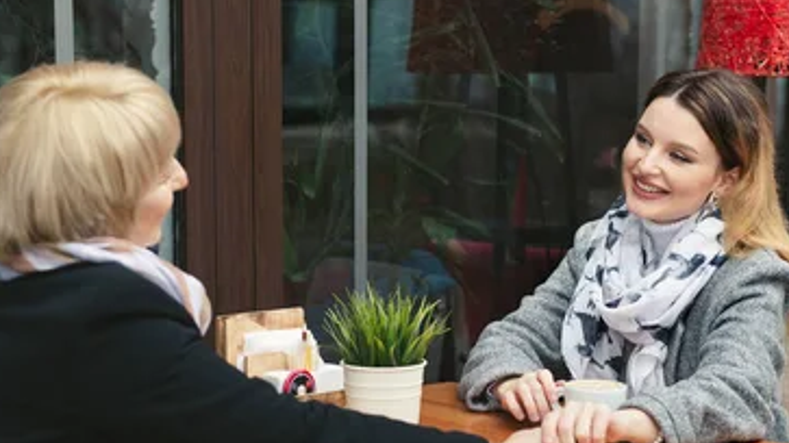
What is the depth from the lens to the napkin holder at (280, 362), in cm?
209.8
